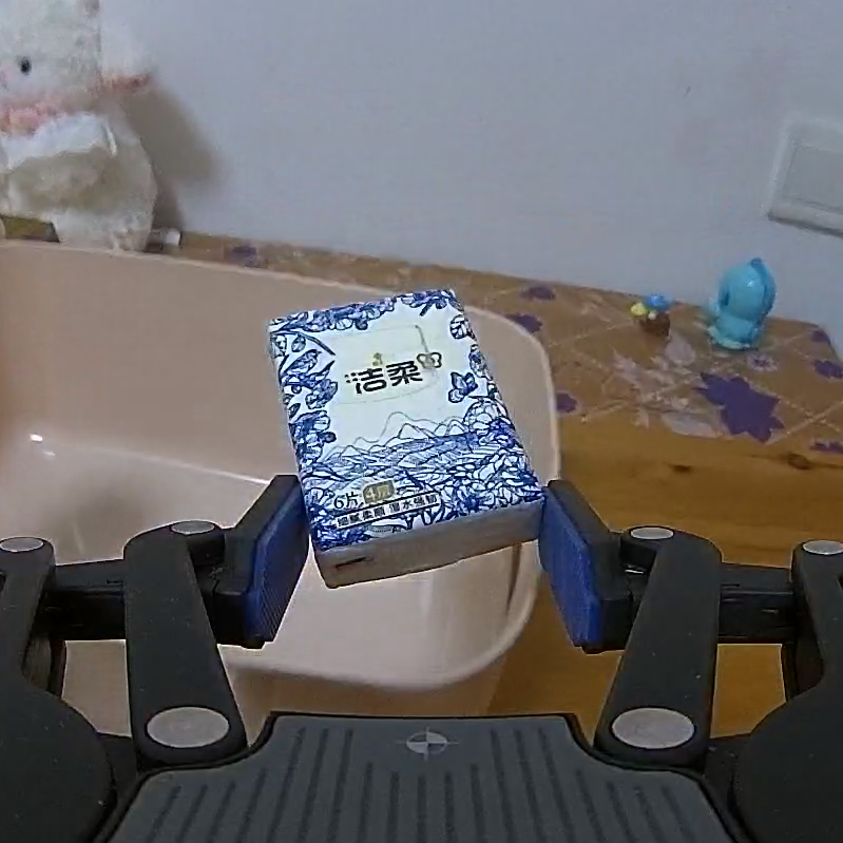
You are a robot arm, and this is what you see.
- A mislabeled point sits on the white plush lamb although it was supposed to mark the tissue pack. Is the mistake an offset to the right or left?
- left
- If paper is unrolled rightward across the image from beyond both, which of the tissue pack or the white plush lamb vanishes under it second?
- the tissue pack
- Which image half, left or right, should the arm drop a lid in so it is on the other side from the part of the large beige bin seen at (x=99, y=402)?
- right
